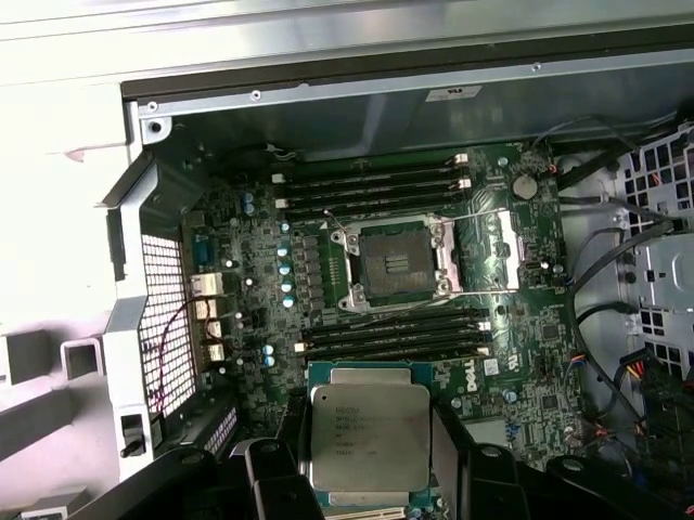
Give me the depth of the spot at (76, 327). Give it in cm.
36.3cm.
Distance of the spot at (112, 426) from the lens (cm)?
35.9cm.
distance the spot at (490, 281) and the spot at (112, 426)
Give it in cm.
34.1cm.
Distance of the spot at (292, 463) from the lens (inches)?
3.8in.
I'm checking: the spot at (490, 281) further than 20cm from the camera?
Yes.
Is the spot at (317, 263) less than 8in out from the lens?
No.
